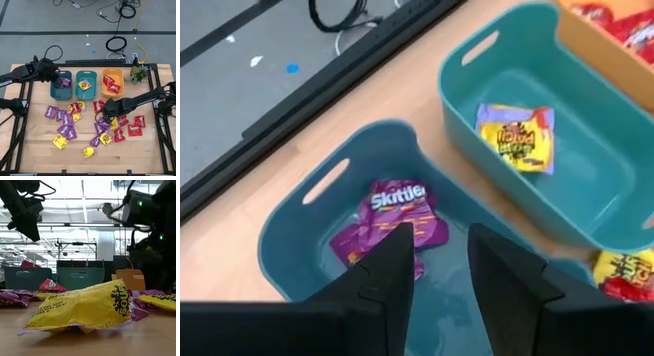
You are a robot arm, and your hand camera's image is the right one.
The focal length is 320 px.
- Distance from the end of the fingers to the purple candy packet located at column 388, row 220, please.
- 170 mm.
